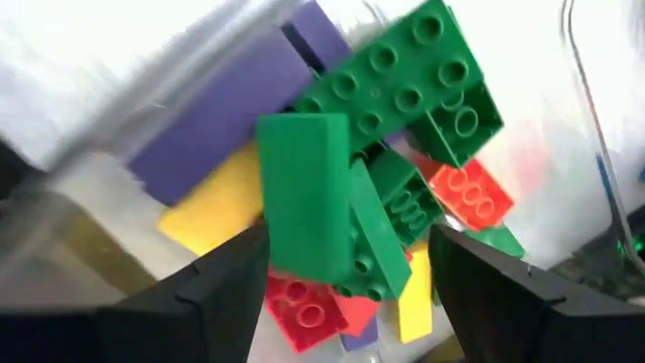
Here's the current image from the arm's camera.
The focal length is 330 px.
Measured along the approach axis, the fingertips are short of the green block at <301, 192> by 16 millimeters.
